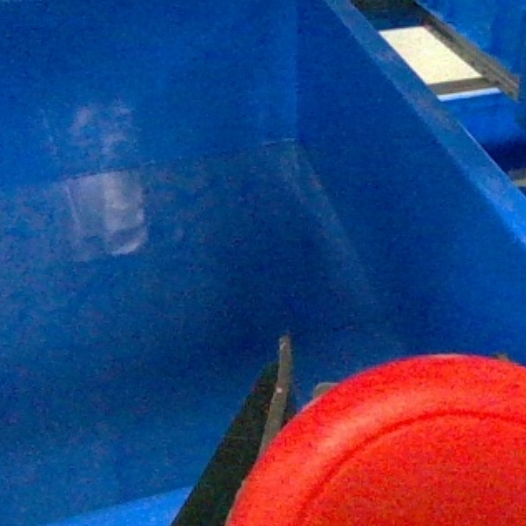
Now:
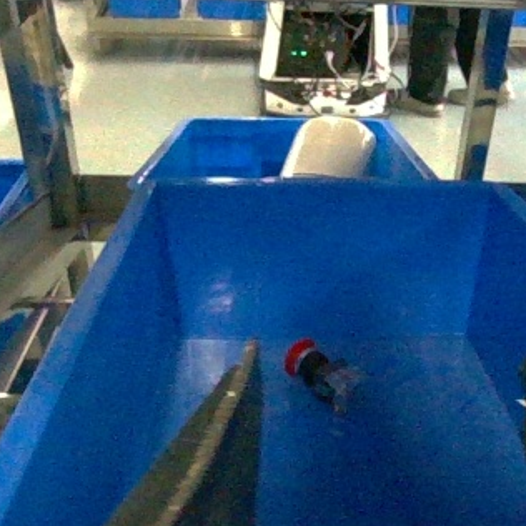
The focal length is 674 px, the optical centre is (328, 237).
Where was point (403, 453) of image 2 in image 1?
[230, 278]
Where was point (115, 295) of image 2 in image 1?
out of view
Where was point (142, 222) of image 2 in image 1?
out of view
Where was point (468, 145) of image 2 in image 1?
out of view
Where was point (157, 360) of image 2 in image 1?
out of view
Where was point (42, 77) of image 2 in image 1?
out of view
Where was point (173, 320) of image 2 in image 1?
out of view
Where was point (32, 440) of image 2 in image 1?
out of view
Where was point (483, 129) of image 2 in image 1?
out of view
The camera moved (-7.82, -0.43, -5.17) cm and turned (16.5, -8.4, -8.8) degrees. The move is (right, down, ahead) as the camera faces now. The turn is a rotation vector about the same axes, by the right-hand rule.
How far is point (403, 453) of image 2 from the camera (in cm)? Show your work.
Same point in image 1: (230, 278)
Lens distortion: small
Without the rotation = (230, 278) rotated by (-16.5, 8.4, 8.8) degrees = (306, 471)
Disparity in x = 306 - 403 = -97 px
Pixels from centre = 306 - 328 = -22 px
Depth = (focal length * move right - pixels from centre * move ahead) / disparity = (674 * (-7.82) - (-22) * (-5.17)) / (-97) = (-5270.68 - 113.74) / (-97) = -5384.42 / (-97) = 55.5 cm
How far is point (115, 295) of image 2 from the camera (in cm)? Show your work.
Same point in image 1: out of view, so can't triangulate
Estimated depth: about 45.3 cm
